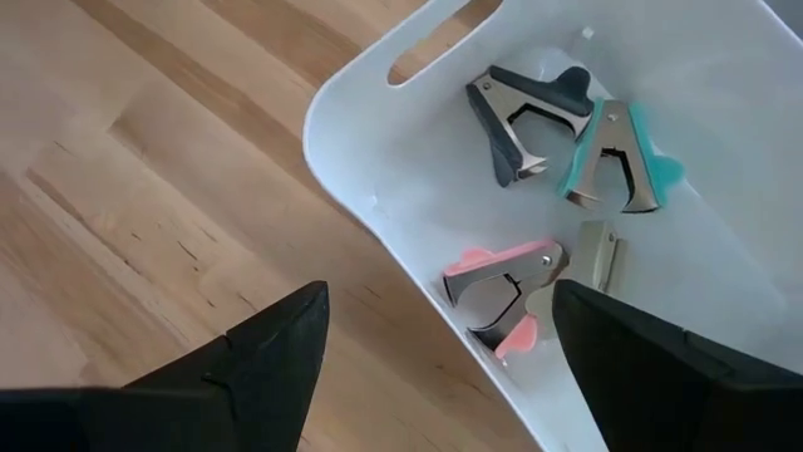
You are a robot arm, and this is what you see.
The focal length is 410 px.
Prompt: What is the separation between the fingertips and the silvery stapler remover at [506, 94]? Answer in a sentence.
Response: The gap is 4.5 inches.

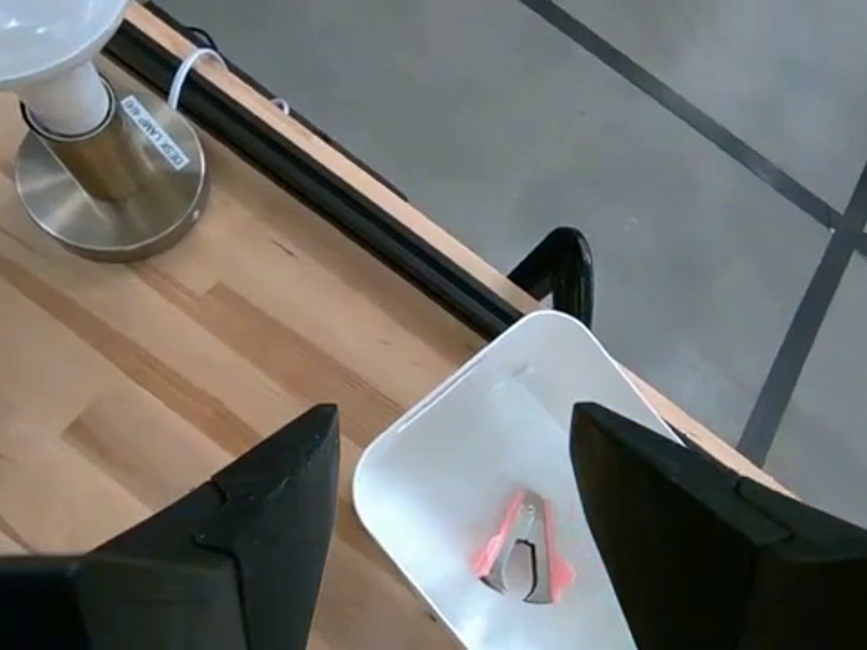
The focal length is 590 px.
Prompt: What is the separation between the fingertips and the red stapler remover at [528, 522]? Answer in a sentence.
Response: The gap is 9.0 inches.

